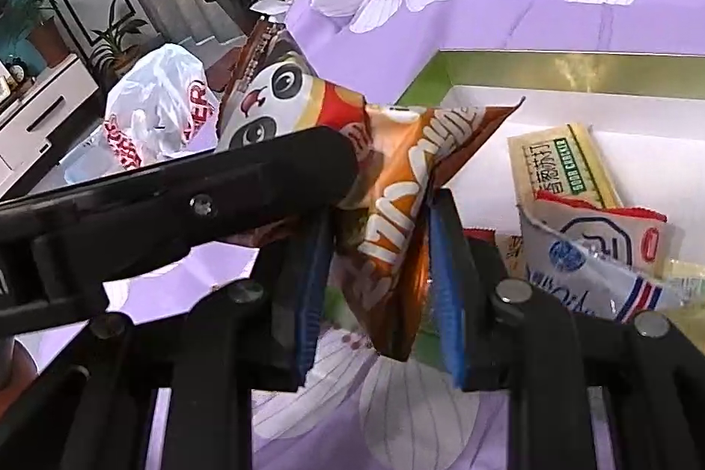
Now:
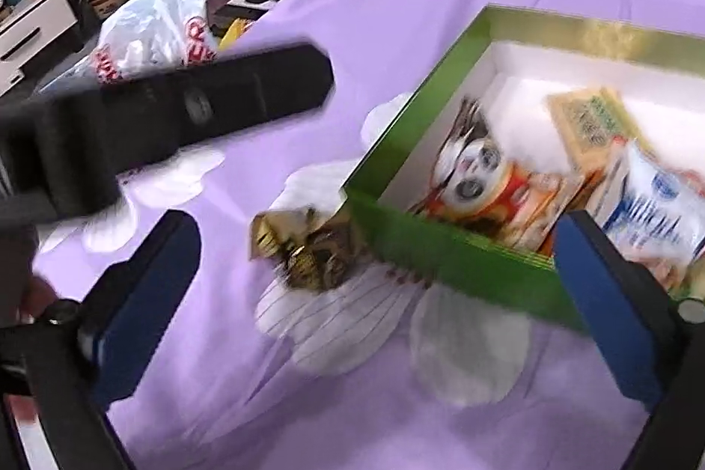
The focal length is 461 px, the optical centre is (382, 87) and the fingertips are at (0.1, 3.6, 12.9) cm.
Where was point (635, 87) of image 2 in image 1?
[608, 118]
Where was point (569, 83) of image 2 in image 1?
[535, 123]
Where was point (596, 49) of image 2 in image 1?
[562, 83]
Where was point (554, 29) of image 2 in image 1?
[517, 67]
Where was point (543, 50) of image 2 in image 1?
[508, 89]
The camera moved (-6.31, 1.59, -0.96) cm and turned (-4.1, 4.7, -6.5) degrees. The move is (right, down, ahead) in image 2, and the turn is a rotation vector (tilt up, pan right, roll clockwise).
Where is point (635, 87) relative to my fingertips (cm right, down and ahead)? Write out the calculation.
Same point in image 1: (608, 118)
Lens distortion: too large to triangulate
Estimated depth ≈ 31.3 cm
Right of the camera ≈ 19.2 cm
Down from the camera ≈ 0.0 cm
From the fingertips = (right, down, depth) - fingertips = (19.2, 0.0, 31.3) - (0.1, 3.6, 12.9) = (19.1, -3.6, 18.4) cm
Between the fingers? no
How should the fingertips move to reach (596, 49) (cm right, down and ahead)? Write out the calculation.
Same point in image 1: (562, 83)
Lens distortion: too large to triangulate
Estimated depth ≈ 31.6 cm
Right of the camera ≈ 15.9 cm
Down from the camera ≈ -2.8 cm
From the fingertips = (right, down, depth) - fingertips = (15.9, -2.8, 31.6) - (0.1, 3.6, 12.9) = (15.8, -6.4, 18.7) cm
Between the fingers? no
